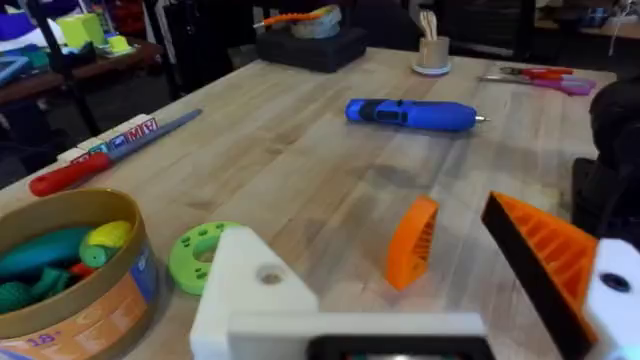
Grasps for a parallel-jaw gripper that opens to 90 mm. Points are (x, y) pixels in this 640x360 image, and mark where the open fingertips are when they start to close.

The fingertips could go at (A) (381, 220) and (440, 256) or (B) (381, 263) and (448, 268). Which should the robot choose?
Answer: A

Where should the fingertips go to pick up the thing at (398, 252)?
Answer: [[383, 231], [446, 238]]

